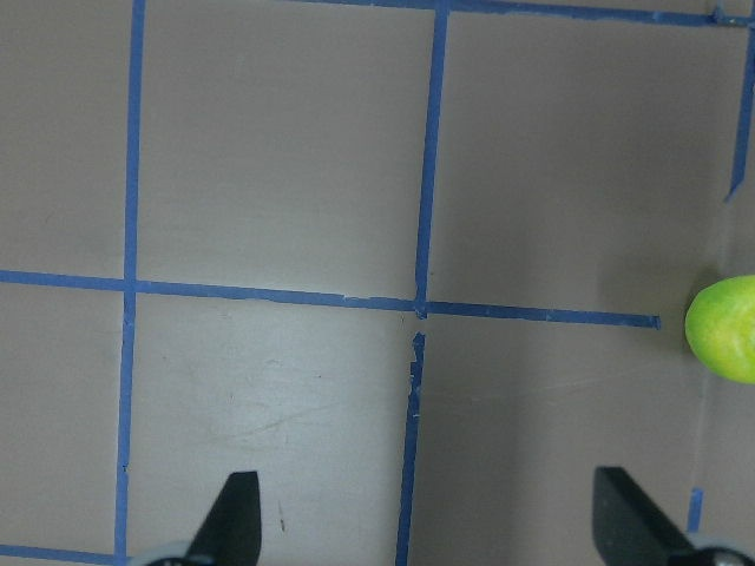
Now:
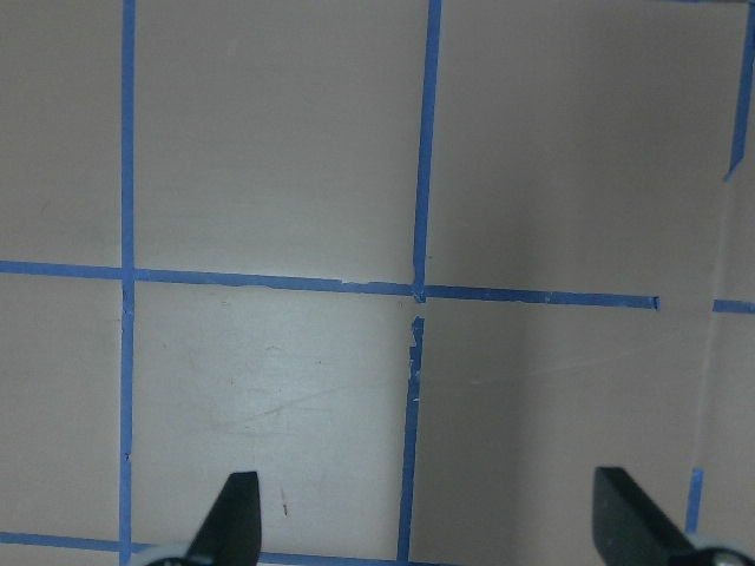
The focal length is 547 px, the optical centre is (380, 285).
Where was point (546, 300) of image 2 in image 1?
[547, 317]
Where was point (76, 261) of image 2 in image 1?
[77, 271]
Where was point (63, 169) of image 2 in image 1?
[67, 180]
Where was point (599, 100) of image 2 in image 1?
[601, 121]
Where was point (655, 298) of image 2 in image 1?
[655, 318]
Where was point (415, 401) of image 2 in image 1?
[415, 417]
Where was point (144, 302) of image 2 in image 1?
[145, 314]
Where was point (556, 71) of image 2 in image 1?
[559, 91]
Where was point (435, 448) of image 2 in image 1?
[435, 465]
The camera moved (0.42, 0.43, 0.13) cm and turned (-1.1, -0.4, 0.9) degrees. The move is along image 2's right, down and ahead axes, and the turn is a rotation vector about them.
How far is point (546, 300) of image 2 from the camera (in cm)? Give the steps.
In image 1: (547, 317)
Lens distortion: small
Corrected for the turn = (547, 317) rotated by (1.1, 0.4, -0.9) degrees = (551, 304)
Disparity in x = 551 - 546 = 5 px, too small to triangulate
Depth by eye ≈ 44.3 cm
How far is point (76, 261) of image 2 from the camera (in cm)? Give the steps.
In image 1: (77, 271)
Lens distortion: small
Corrected for the turn = (77, 271) rotated by (1.1, 0.4, -0.9) degrees = (82, 265)
Disparity in x = 82 - 76 = 6 px, too small to triangulate
Depth by eye ≈ 45.2 cm
